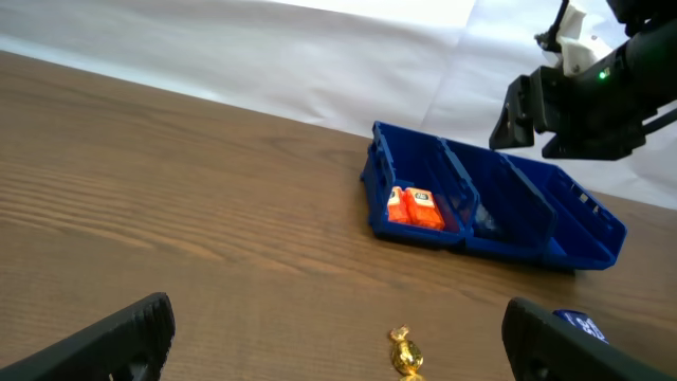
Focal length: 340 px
> Which has the lower depth value, point <479, 327> or point <623, 233>?
point <479, 327>
> Is point <202, 229> less than 500 millimetres from the camera?
yes
> Less than 100 millimetres between the lens and point <185, 321>?
no
> Of point <74, 65> and point <34, 292>, which lies nearer to the camera?
point <34, 292>
> What is the distance between point <34, 292> and point <185, 321>, measured point to point?
108 millimetres
